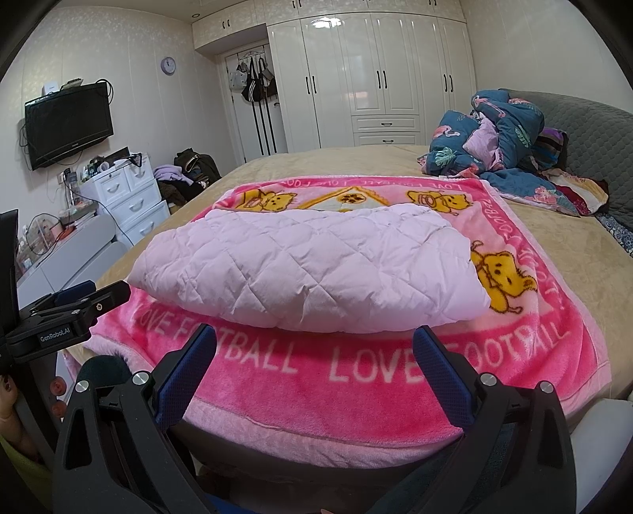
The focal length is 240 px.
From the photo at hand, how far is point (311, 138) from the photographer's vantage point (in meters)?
2.621

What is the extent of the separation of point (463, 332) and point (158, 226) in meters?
1.092

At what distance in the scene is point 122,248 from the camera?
3.925 ft

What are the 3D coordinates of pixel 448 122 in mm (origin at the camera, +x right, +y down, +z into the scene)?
(711, -732, 1002)

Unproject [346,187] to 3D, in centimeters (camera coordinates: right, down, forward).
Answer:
(11.4, -26.0, 85.0)

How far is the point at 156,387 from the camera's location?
65 millimetres

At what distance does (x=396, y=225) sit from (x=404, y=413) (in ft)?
0.889

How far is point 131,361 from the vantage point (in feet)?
0.908

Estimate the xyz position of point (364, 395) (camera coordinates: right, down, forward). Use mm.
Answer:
(58, 159, 248)

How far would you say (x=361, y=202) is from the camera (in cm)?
73.0

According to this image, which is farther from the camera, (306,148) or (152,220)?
(306,148)

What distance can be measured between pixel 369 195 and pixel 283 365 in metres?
0.621

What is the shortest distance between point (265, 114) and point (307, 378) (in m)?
3.596

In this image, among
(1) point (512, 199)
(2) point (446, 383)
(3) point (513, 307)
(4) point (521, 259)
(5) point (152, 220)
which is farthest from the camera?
(5) point (152, 220)

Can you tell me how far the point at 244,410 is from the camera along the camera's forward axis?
25.1 centimetres

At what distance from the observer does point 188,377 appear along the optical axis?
82 mm

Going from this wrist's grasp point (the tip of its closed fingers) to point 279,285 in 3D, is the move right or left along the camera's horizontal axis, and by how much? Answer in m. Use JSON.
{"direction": "left", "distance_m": 0.045}

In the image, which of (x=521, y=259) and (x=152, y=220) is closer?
(x=521, y=259)

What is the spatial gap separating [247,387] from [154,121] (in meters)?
2.598

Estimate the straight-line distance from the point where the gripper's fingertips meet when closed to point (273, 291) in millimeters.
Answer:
182

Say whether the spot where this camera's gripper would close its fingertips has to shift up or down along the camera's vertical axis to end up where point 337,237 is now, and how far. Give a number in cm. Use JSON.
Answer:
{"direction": "up", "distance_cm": 6.9}

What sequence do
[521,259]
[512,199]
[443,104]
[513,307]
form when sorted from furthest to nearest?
1. [443,104]
2. [512,199]
3. [521,259]
4. [513,307]

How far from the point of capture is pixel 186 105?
215.8 cm

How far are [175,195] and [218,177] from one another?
75.0 centimetres

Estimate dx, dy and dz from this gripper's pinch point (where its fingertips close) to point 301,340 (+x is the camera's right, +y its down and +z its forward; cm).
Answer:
(-2.1, 7.9, 20.2)

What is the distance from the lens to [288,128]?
8.443 ft
